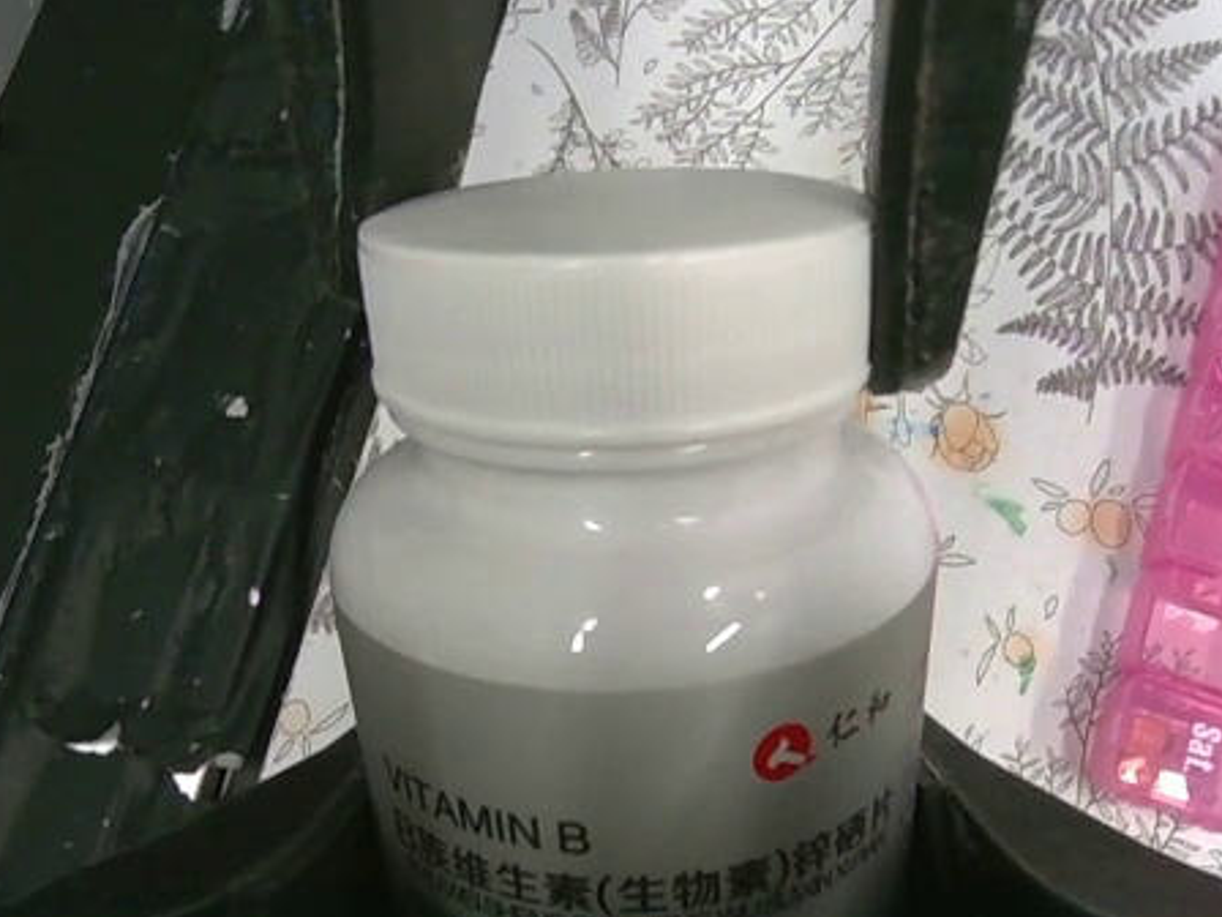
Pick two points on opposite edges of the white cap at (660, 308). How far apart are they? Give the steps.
Real size ~ 3.5 cm
Edges: (369, 308), (868, 308)
Apparent size = 868 - 369 = 499 px
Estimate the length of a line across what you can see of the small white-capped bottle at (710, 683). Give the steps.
Real size ~ 4.5 cm
Edges: (353, 683), (923, 683)
Apparent size = 923 - 353 = 570 px
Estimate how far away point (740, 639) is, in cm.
7.2
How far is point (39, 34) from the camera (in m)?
0.308
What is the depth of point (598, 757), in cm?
7.3
